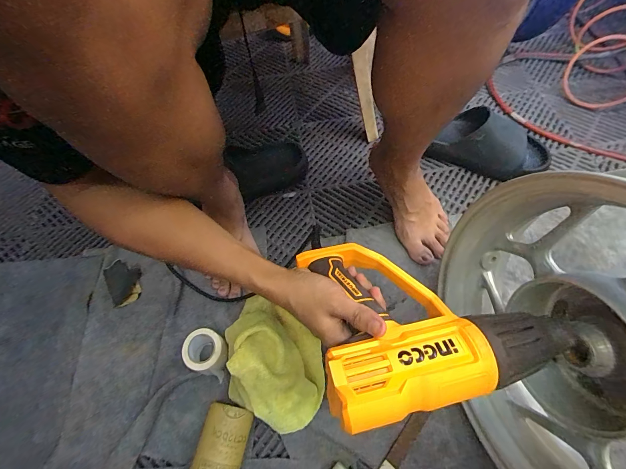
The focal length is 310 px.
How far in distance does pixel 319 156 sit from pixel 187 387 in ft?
1.709

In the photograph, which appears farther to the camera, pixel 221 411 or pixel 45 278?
pixel 45 278

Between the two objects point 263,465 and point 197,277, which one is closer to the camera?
point 263,465

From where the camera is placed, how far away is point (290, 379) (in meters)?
0.423

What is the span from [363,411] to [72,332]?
570mm

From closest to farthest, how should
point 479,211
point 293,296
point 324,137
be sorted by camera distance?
point 293,296
point 479,211
point 324,137

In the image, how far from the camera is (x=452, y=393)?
0.881 ft

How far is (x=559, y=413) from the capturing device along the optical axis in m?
0.332

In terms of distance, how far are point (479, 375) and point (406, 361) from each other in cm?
6.4

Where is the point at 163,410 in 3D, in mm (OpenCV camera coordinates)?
(-233, 275, 484)

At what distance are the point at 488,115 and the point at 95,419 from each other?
0.872 m

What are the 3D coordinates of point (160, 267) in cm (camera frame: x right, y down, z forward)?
(-29.7, 6.3, 60.4)

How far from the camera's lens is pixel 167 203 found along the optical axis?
13.34 inches

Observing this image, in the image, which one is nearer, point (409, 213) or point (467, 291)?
point (467, 291)

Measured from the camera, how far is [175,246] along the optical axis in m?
0.329

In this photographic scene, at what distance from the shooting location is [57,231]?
2.353 ft

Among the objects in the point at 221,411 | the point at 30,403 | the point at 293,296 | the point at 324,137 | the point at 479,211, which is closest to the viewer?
the point at 293,296

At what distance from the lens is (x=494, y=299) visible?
1.447 feet

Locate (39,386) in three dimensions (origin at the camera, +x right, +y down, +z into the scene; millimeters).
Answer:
(-469, 260, 532)

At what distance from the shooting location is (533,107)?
731 millimetres

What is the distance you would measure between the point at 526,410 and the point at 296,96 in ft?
2.566

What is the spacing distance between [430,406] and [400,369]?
0.042 m

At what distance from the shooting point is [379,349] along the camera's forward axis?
28.4 centimetres
